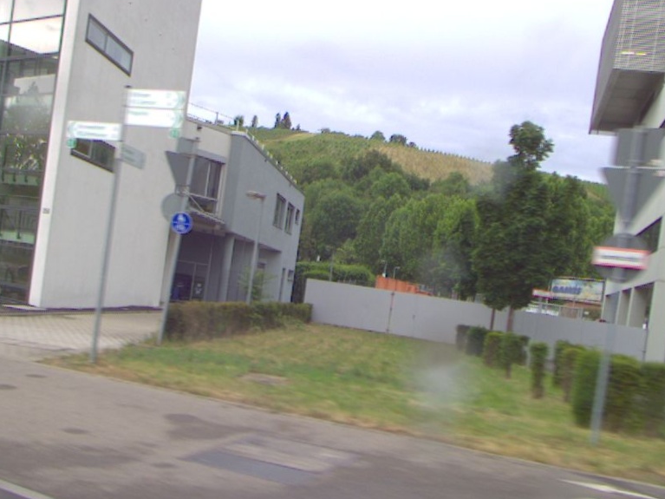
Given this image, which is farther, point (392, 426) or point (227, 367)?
point (227, 367)

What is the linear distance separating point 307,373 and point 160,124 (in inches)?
208

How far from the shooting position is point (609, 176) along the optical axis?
10768mm

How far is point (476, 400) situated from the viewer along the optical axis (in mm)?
14886

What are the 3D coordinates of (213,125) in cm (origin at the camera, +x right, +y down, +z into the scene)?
(-611, -599, 4359)

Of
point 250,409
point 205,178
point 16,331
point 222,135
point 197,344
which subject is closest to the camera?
point 250,409

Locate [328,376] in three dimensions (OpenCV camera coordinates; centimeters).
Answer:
(-10, 217, 1508)

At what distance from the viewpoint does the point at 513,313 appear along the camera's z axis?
32545 millimetres

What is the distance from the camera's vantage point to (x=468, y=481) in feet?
25.7

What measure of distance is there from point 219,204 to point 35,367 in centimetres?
3331

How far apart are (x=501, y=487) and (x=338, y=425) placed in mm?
2468

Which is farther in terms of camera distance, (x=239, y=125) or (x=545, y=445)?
(x=239, y=125)

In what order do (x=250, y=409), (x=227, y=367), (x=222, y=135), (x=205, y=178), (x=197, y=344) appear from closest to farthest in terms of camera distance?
(x=250, y=409), (x=227, y=367), (x=197, y=344), (x=222, y=135), (x=205, y=178)

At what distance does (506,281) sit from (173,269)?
57.8 feet

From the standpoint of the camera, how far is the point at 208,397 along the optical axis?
10.8 meters

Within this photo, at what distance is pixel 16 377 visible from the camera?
34.3 ft

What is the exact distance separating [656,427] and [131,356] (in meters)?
8.58

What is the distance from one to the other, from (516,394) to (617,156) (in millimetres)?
7501

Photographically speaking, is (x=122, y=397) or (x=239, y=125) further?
(x=239, y=125)

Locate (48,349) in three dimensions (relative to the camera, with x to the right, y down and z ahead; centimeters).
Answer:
(-483, 163, 1421)

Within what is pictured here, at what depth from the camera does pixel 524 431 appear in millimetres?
10817

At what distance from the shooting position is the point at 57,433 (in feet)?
25.8

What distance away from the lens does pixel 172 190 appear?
37.5 m
